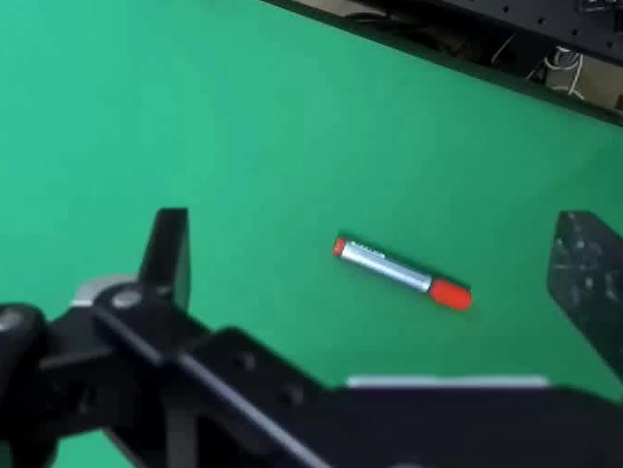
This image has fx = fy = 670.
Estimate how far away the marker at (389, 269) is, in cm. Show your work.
Actual size ~ 13.0 cm
Opposite edges: (334, 246), (471, 303)
Size in pixels = sqrt((471 - 334)**2 + (303 - 246)**2) = 148 px
Distance = focal length * actual size / size in pixels = 670 * 13.0 / 148 = 58.9 cm
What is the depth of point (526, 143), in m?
0.583
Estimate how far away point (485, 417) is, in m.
0.090
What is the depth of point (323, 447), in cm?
7.4
